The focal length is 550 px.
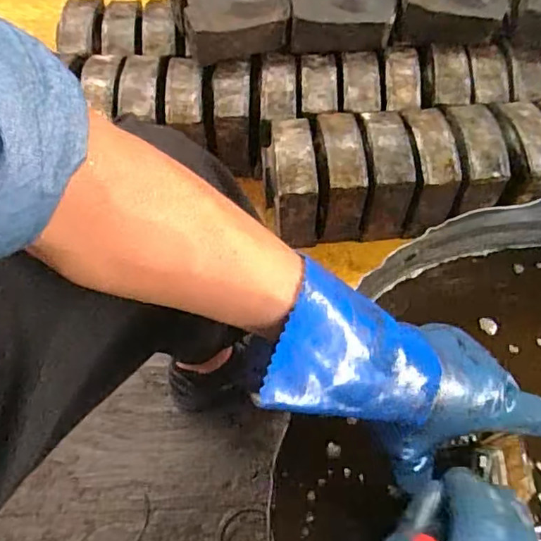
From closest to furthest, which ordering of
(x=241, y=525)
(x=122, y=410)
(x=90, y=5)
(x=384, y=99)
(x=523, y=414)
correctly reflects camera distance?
(x=523, y=414) → (x=241, y=525) → (x=122, y=410) → (x=384, y=99) → (x=90, y=5)

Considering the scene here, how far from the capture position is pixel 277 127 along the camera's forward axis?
942 millimetres

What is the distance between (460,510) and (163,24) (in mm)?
1047

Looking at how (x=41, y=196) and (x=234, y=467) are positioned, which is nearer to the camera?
(x=41, y=196)

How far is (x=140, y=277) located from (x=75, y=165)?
0.255 ft

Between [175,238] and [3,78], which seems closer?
[3,78]

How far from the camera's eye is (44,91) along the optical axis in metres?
0.280

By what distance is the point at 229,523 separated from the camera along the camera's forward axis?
2.491 ft

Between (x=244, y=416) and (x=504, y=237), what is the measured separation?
45.7 cm

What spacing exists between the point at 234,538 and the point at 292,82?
749mm

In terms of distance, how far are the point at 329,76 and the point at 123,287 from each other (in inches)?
30.06

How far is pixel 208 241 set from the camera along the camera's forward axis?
1.087ft

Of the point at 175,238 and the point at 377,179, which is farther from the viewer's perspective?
the point at 377,179

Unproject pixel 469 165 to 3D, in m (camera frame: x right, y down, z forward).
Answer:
(0.319, -0.167, 0.886)

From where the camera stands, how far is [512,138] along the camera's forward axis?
92.4 cm

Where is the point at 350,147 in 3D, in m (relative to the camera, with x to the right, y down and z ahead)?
(0.131, -0.200, 0.908)

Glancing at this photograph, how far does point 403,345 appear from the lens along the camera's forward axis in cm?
37.0

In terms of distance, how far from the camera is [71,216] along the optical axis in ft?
1.022

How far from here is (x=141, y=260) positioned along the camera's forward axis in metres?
0.329

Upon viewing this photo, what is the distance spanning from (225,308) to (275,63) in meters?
0.768

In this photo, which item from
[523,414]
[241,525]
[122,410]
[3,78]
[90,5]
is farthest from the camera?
[90,5]

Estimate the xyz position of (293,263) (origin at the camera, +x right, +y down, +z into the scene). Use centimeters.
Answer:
(1.5, -0.4, 35.2)

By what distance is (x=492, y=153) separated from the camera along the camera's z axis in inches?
35.31
